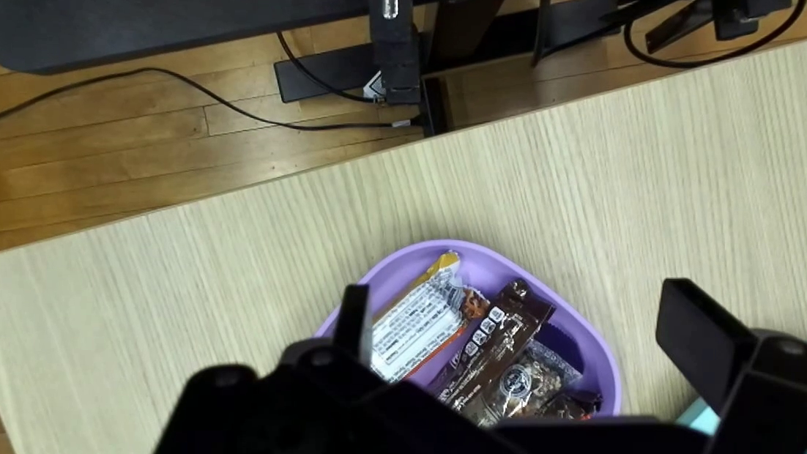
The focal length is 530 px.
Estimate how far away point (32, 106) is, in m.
1.035
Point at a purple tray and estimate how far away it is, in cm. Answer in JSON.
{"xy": [486, 269], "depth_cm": 33.7}
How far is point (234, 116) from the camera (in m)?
1.040
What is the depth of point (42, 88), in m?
1.029
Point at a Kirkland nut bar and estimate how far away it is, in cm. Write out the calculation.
Pixel: (437, 304)
Opposite edges: (400, 294), (442, 347)
Size in the image = sqrt((442 - 400)**2 + (347 - 294)**2) = 68 px
Real size ~ 4.0 cm
Depth = focal length * real size / size in the image = 530 * 4.0 / 68 = 31.2 cm
